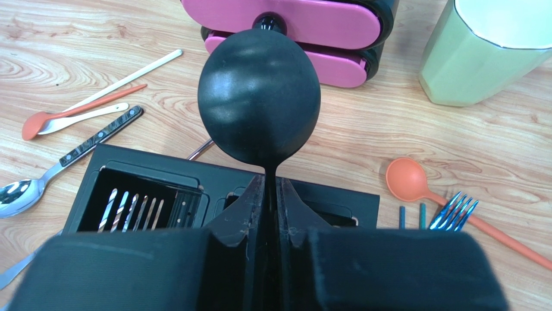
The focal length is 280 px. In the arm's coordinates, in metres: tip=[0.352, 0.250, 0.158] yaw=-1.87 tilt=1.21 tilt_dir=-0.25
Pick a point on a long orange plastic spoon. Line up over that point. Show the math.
Long orange plastic spoon: pixel (35, 122)
Going straight down, the gripper lands at: (271, 186)
Error right in the picture: about -0.330 m
Error up in the picture: about 0.124 m
Picture right, in the arm's axes = (cos(yaw), sin(yaw)) = (cos(-1.87), sin(-1.87)) = (-0.295, -0.956)
Picture up, in the arm's axes = (-sin(yaw), cos(yaw)) = (0.956, -0.295)
Move = error right * picture right + error up * picture up = -0.330 * (-0.295, -0.956) + 0.124 * (0.956, -0.295) = (0.216, 0.279) m
New position = tip + move = (0.352, 0.250) + (0.216, 0.279) = (0.568, 0.529) m
Length of the move = sqrt(0.216^2 + 0.279^2) = 0.353 m
Lined up before moving (within 0.02 m)? 0.353 >= 0.02, so no
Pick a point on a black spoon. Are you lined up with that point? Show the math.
Black spoon: pixel (259, 84)
Going straight down, the gripper lands at: (271, 186)
Error right in the picture: about 0.006 m (measured in the arm's xy plane; from this camera angle, the point appears left of the landing spot)
Error up in the picture: about 0.025 m
Picture right, in the arm's axes = (cos(yaw), sin(yaw)) = (cos(-1.87), sin(-1.87)) = (-0.295, -0.956)
Picture up, in the arm's axes = (-sin(yaw), cos(yaw)) = (0.956, -0.295)
Move = error right * picture right + error up * picture up = 0.006 * (-0.295, -0.956) + 0.025 * (0.956, -0.295) = (0.022, -0.013) m
New position = tip + move = (0.352, 0.250) + (0.022, -0.013) = (0.374, 0.237) m
Length of the move = sqrt(0.022^2 + (-0.013)^2) = 0.026 m
Lined up (within 0.02 m)? 0.026 >= 0.02, so no
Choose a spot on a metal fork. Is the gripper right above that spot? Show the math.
Metal fork: pixel (449, 220)
Going straight down, the gripper lands at: (271, 186)
Error right in the picture: about 0.145 m
Error up in the picture: about -0.009 m
Picture right, in the arm's axes = (cos(yaw), sin(yaw)) = (cos(-1.87), sin(-1.87)) = (-0.295, -0.956)
Picture up, in the arm's axes = (-sin(yaw), cos(yaw)) = (0.956, -0.295)
Move = error right * picture right + error up * picture up = 0.145 * (-0.295, -0.956) + (-0.009) * (0.956, -0.295) = (-0.051, -0.136) m
New position = tip + move = (0.352, 0.250) + (-0.051, -0.136) = (0.301, 0.114) m
Length of the move = sqrt((-0.051)^2 + (-0.136)^2) = 0.145 m
Lined up (within 0.02 m)? 0.145 >= 0.02, so no
